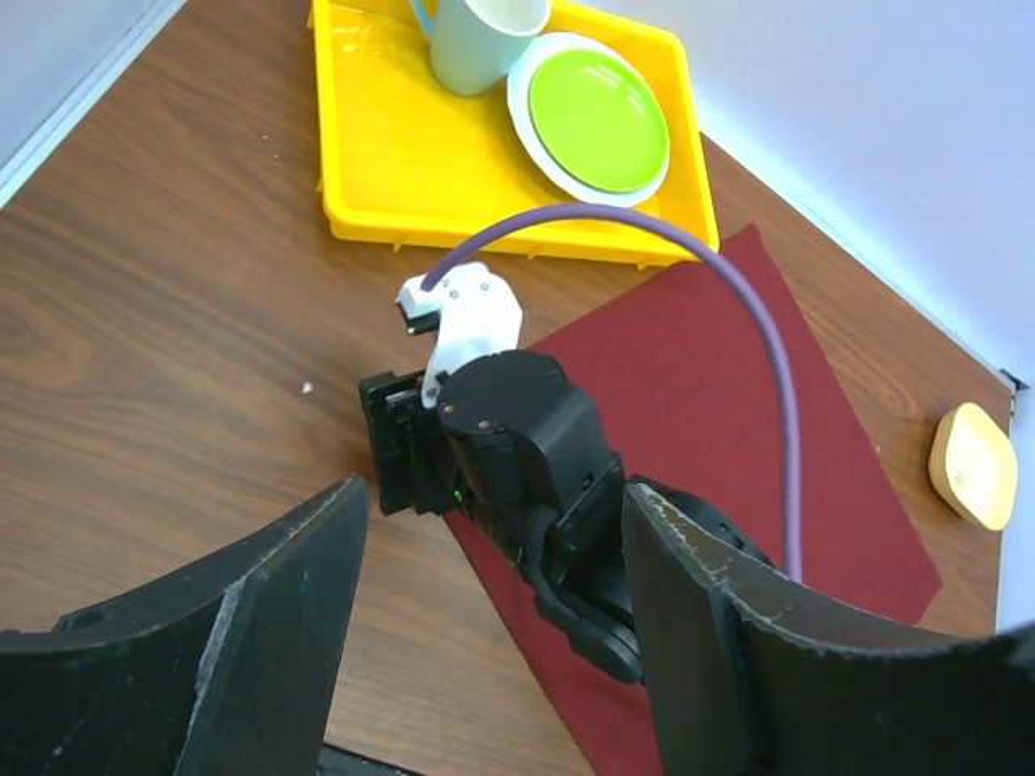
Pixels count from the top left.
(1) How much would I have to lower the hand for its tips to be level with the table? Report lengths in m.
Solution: The drop is 0.348 metres.
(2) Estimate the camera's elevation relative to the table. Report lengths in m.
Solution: The camera is at 0.486 metres.
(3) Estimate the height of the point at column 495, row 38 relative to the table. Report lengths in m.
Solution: It's 0.090 metres up.
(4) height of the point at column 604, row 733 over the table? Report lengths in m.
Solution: Its height is 0.000 metres.
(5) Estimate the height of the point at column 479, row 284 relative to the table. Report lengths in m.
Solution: It's 0.179 metres up.
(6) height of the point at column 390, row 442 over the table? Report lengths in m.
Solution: It's 0.106 metres up.
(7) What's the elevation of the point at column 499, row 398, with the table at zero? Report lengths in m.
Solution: Its height is 0.237 metres.
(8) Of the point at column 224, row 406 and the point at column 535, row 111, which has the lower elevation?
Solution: It's the point at column 224, row 406.
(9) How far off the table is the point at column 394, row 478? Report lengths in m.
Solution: It's 0.088 metres up.
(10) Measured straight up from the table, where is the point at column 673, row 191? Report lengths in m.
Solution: Its height is 0.028 metres.
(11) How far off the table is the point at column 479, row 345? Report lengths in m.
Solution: Its height is 0.180 metres.
